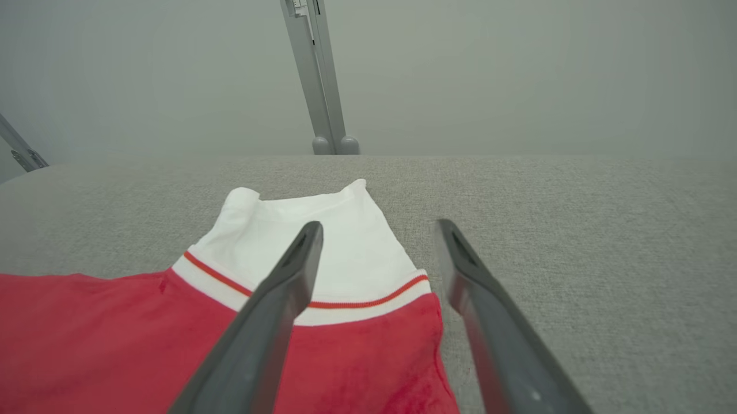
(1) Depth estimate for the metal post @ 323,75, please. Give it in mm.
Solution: 539 mm.
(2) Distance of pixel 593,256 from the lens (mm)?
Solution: 175 mm.
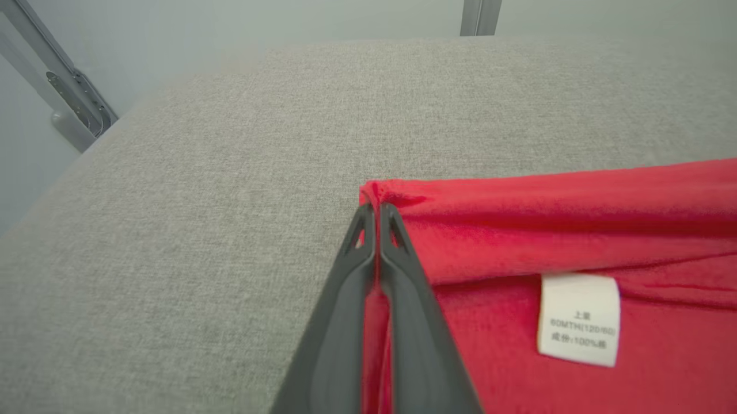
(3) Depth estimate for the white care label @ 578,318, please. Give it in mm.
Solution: 100 mm.
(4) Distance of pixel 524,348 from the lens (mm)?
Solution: 102 mm.
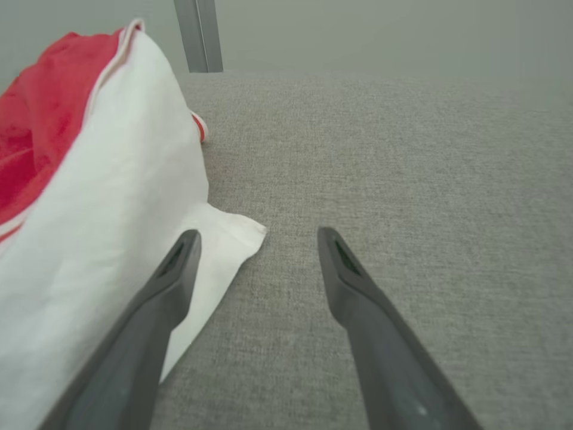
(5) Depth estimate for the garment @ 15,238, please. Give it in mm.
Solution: 72 mm.
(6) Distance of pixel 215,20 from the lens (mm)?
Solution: 510 mm.
